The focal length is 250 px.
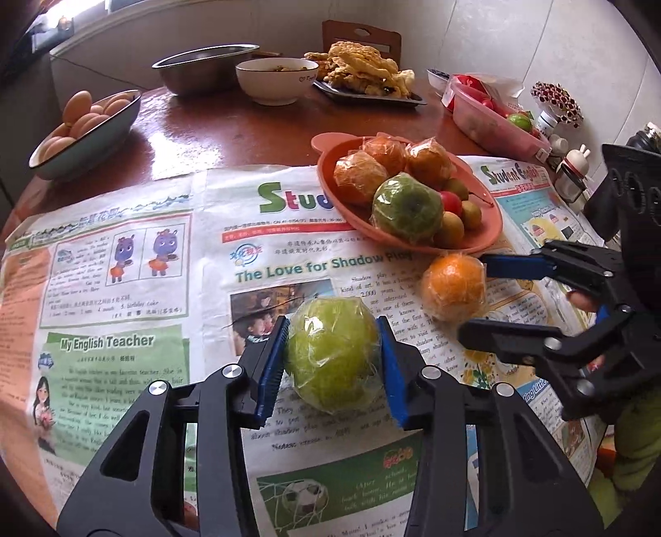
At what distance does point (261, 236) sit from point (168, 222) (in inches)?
2.83

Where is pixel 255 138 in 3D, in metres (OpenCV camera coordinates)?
(-0.077, -0.131, 0.233)

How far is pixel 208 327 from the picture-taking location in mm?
120

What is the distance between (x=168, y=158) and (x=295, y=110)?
0.567 feet

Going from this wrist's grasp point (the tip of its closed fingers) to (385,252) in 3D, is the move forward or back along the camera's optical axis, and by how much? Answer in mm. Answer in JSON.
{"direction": "forward", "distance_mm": 35}

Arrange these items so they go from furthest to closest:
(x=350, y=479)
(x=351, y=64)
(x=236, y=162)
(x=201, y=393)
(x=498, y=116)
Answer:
(x=351, y=64)
(x=498, y=116)
(x=236, y=162)
(x=350, y=479)
(x=201, y=393)

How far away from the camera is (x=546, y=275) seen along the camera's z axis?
132 millimetres

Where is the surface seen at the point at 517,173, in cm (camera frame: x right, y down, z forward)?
(28.4, -13.8, 29.1)

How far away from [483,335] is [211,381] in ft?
0.382

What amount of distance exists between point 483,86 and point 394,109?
24.5 cm

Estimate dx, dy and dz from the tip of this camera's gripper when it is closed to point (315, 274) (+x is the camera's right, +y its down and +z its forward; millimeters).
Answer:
(-9, -29, 17)

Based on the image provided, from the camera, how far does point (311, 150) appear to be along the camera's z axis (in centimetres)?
23.1

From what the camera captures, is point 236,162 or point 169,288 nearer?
point 169,288

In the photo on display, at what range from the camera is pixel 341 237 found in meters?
0.167

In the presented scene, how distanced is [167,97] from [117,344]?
42.8 cm

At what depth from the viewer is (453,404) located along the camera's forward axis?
0.060 meters

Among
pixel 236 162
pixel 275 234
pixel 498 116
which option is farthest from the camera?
pixel 498 116

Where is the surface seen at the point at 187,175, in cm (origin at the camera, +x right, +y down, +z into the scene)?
(-11.7, -7.3, 17.6)

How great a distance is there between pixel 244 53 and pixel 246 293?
365 mm

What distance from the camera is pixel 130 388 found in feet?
0.298

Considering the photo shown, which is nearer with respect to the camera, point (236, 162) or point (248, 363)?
point (248, 363)

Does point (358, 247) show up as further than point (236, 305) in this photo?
Yes

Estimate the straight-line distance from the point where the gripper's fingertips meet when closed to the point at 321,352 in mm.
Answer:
44

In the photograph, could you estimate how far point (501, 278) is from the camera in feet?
0.514

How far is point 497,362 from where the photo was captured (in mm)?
131

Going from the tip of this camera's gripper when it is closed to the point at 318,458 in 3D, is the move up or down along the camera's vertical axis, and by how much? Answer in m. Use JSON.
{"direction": "down", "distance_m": 0.054}

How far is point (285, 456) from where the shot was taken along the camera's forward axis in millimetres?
90
